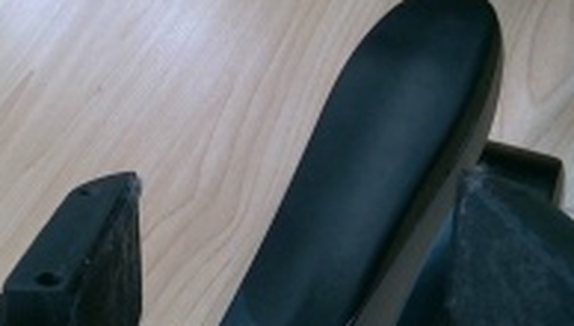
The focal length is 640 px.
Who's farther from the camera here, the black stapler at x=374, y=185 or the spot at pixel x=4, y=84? the spot at pixel x=4, y=84
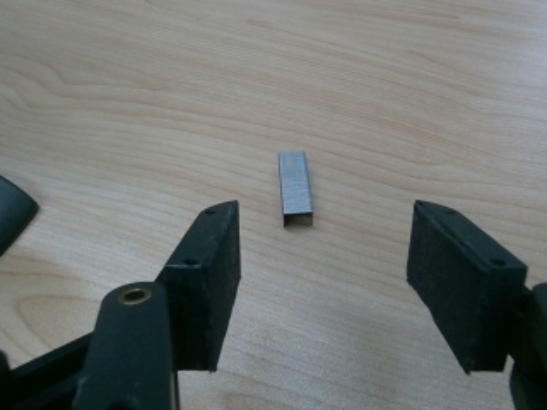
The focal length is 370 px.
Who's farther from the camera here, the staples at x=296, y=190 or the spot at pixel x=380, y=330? the staples at x=296, y=190
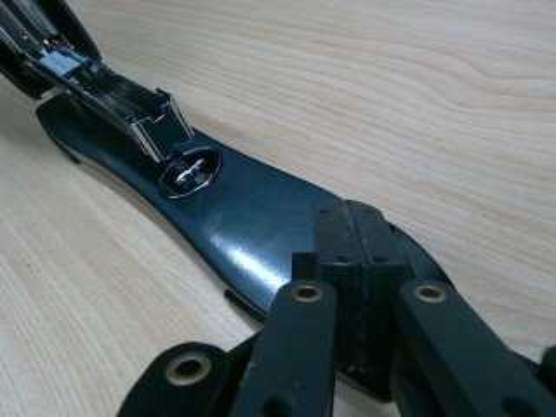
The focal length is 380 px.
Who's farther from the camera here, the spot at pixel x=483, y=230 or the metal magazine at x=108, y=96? the metal magazine at x=108, y=96
